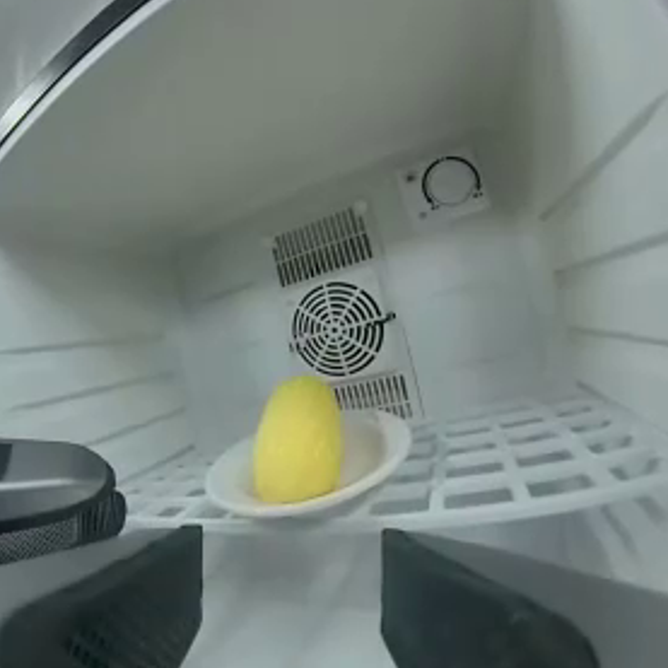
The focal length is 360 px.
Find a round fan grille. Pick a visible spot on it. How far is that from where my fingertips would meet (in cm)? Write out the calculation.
Where the fingertips would meet: at (269, 518), depth ~ 10.7 cm
Round fan grille: at (336, 324), depth ~ 30.5 cm
Ahead = object depth - fingertip depth = 30.5 - 10.7 = 19.8 cm
Right of the fingertips ~ 4.4 cm
Down from the fingertips ~ -7.2 cm
Total distance = sqrt(ahead**2 + right**2 + down**2) = sqrt(19.8**2 + 4.4**2 + (-7.2)**2) = 21.5 cm
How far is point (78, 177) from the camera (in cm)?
20.8
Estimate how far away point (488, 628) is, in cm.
6.0
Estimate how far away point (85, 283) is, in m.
0.28
